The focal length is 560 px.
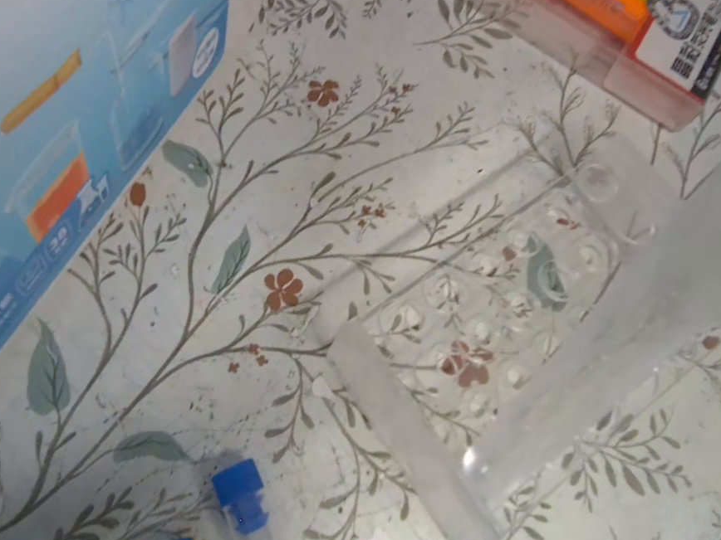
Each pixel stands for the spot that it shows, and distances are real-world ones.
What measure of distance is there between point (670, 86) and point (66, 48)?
251mm

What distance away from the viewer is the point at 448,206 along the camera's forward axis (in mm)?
246

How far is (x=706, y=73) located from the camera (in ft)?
0.922

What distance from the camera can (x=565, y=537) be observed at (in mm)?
204

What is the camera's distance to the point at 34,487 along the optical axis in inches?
6.61

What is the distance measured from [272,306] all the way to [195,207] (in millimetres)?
49

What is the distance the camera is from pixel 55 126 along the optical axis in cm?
13.8

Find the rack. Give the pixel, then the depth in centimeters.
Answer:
(501,304), 23.3 centimeters

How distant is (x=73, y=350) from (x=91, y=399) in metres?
0.018

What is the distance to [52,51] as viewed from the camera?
12.3cm

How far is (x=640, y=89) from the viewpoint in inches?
11.08

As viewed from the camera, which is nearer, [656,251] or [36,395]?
[36,395]

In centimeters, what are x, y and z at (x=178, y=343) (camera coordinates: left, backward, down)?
(6.8, -19.7, 2.6)

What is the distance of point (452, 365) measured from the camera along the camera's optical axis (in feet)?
0.714

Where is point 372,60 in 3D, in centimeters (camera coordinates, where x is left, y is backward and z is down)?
(-0.3, -26.7, -8.8)

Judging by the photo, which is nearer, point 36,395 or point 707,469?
point 36,395

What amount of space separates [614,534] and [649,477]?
0.026 meters

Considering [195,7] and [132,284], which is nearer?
[195,7]
